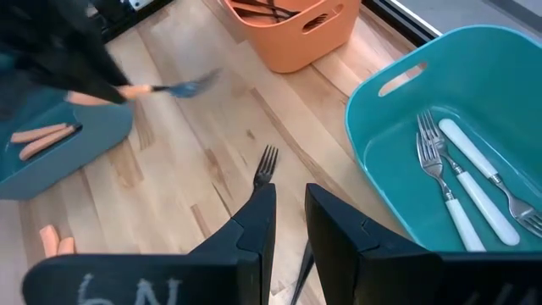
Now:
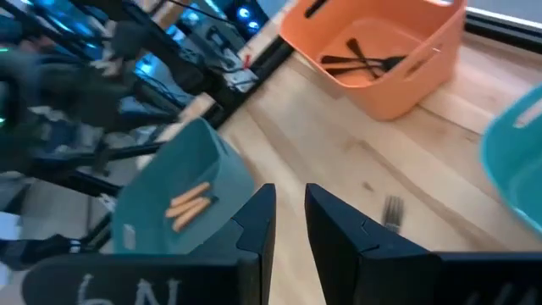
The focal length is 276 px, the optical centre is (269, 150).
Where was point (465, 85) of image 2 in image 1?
[353, 54]
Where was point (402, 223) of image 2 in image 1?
[274, 171]
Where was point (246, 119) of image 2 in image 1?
[137, 43]
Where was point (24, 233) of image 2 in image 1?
out of view
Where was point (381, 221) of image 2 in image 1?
[256, 168]
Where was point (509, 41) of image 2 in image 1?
[393, 24]
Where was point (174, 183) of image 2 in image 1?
[28, 102]
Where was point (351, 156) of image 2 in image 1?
[241, 102]
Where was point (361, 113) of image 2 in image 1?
[259, 62]
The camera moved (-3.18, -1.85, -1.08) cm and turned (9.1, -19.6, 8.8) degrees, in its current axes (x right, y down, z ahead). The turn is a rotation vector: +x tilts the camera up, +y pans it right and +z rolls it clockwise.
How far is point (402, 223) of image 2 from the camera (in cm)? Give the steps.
Same point in image 1: (274, 171)
Lens distortion: small
Corrected for the turn = (274, 171) rotated by (-9.1, 19.6, -8.8) degrees = (381, 211)
Shift in x = 381 - 402 = -21 px
Pixels from centre = 381 - 269 = 112 px
Depth = (focal length × move right - pixels from centre × move ahead) / shift = (276 × (-3.18) - 112 × (-1.08)) / (-21) = (-877.68 - (-120.96)) / (-21) = -756.72 / (-21) = 36.0 cm
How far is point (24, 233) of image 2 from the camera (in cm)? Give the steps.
Same point in image 1: out of view, so can't triangulate
Depth ≈ 337.6 cm
